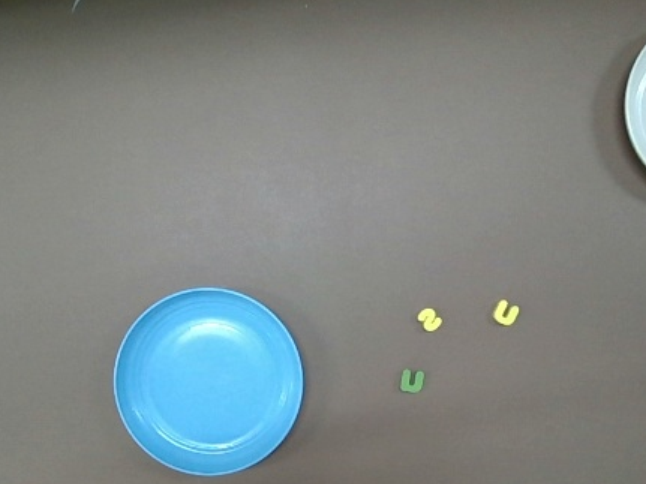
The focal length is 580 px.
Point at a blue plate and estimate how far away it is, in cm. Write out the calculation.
Location: (209, 381)
Edges: (114, 382), (303, 382)
Span in the image = 303 - 114 = 189 px
Real span ≈ 19.9 cm
Distance = focal length · real span / span in the image = 580 · 19.9 / 189 = 61.1 cm
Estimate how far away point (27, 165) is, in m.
0.619
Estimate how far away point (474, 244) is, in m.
0.629
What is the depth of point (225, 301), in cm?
61.8
